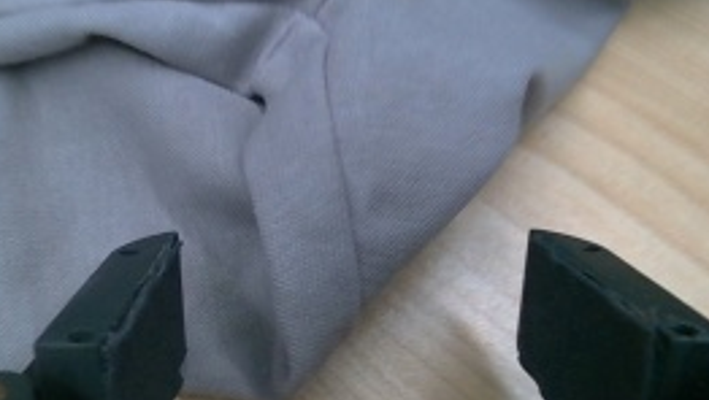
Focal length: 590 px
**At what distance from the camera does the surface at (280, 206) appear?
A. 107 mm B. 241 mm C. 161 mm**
A

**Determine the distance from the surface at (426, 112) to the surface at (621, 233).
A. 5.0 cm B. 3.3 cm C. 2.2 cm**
A

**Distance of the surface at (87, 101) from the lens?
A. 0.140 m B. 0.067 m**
A

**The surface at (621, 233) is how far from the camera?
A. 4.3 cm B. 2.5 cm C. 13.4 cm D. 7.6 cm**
C

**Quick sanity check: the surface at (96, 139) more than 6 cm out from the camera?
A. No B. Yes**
B

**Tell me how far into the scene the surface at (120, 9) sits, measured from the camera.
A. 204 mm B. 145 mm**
B

